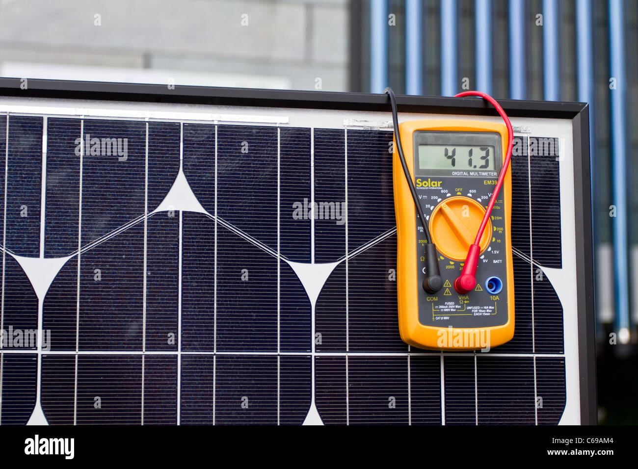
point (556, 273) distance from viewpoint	583 mm
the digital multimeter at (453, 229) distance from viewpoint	554 mm
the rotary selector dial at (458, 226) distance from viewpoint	550 mm
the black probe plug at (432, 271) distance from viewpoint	541 mm
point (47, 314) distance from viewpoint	543 mm
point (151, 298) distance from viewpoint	550 mm
